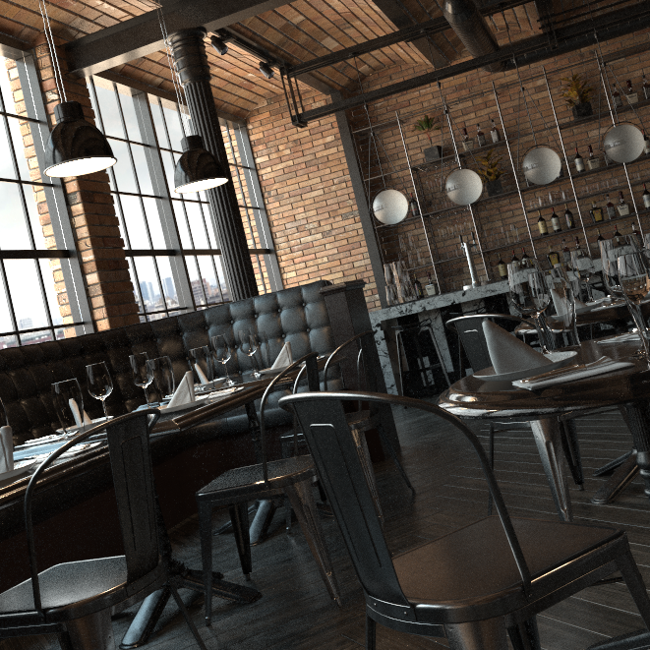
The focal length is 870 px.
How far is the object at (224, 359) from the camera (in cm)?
436.9
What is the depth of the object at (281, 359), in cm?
444.6
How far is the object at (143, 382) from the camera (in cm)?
355.2
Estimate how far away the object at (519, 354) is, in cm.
193.3
